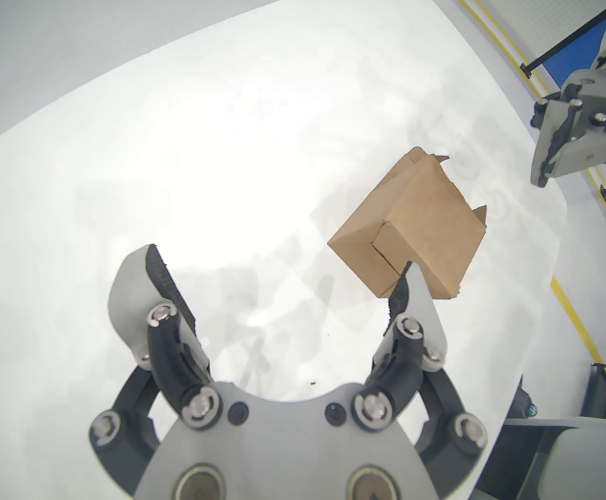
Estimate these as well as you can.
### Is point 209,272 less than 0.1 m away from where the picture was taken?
no

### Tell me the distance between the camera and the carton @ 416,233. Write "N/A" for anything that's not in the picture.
~0.155 m

